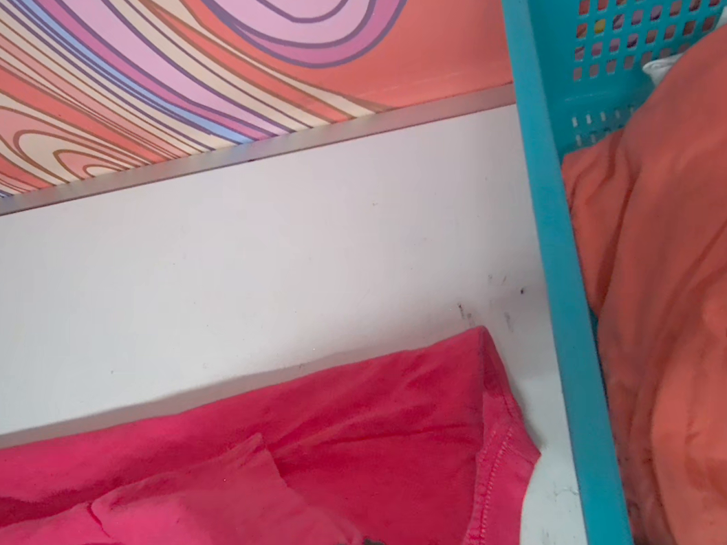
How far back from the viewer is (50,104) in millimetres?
414

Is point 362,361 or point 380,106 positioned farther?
point 380,106

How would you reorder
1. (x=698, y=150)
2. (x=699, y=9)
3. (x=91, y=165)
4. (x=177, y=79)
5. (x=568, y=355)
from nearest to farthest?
(x=568, y=355)
(x=698, y=150)
(x=699, y=9)
(x=177, y=79)
(x=91, y=165)

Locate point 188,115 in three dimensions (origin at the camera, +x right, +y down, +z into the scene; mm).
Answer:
(-158, -131, 422)

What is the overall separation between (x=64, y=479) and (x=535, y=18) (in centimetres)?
43.3

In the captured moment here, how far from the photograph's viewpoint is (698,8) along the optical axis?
0.965 feet

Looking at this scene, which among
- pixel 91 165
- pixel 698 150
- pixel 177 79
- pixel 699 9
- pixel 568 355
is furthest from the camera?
pixel 91 165

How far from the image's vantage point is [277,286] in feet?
1.150

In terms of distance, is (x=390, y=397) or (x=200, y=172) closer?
(x=390, y=397)

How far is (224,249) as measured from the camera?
380 mm

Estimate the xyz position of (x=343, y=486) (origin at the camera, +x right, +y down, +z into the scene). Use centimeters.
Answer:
(-1.3, 12.4, 27.6)

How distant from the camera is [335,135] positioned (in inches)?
16.38

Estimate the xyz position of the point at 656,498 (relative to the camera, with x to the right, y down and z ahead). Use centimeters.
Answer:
(11.6, 8.5, 18.0)

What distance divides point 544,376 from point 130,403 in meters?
0.294

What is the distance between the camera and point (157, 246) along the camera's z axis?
0.401 m

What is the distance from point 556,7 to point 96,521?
1.388 ft

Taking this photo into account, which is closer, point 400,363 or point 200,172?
point 400,363

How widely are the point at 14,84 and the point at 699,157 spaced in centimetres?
49.9

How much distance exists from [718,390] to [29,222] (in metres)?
0.560

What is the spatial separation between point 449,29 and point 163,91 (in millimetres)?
240

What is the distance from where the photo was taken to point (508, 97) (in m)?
0.380

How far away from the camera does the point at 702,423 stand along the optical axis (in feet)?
0.626

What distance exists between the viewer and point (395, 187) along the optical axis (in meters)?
0.359
